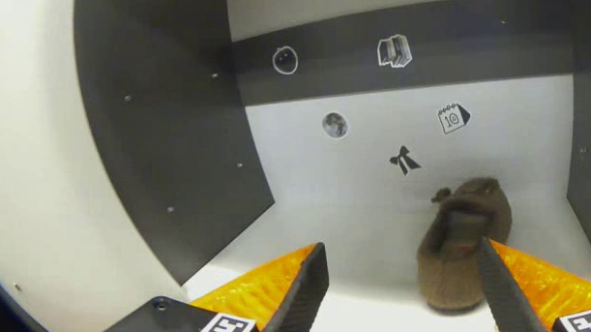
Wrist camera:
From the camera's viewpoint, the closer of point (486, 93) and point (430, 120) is point (486, 93).
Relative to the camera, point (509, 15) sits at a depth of 258 mm.
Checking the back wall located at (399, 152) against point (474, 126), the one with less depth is point (474, 126).
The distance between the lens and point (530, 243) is 272 mm.
